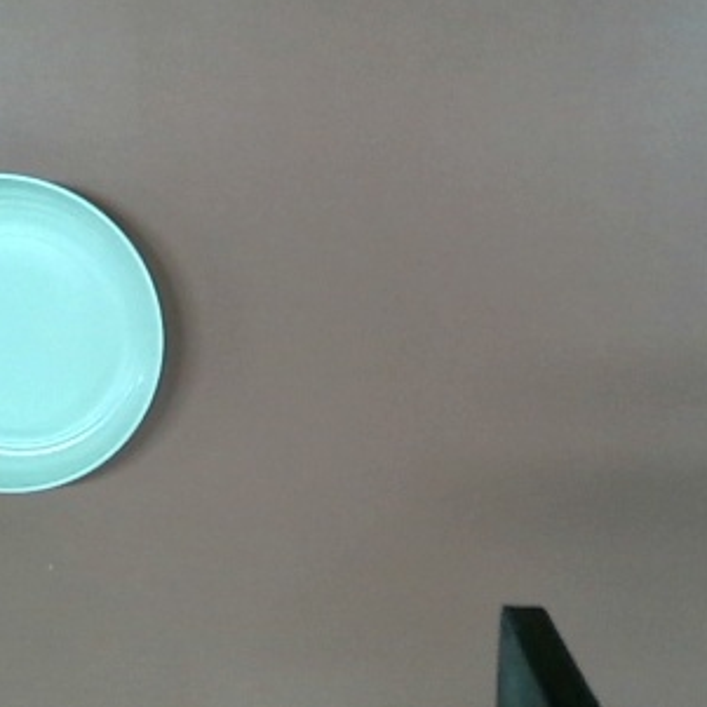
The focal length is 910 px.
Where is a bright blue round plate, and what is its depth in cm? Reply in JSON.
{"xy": [3, 315], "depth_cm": 57.4}
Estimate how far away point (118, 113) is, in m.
0.558
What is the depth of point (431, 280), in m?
0.568
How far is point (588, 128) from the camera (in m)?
0.552
